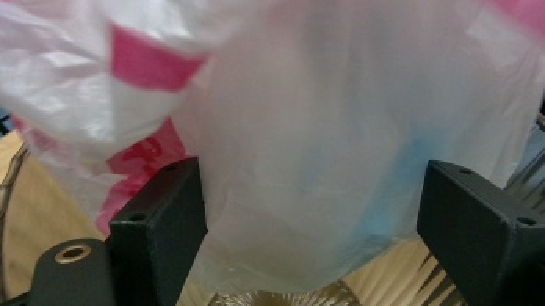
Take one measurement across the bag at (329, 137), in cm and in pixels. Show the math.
Real size ≈ 16.7 cm
Endpoints: (24, 137), (525, 137)
Apparent size = 525 - 24 = 501 px
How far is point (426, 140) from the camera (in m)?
0.11
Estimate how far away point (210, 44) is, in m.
0.08
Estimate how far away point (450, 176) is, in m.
0.09
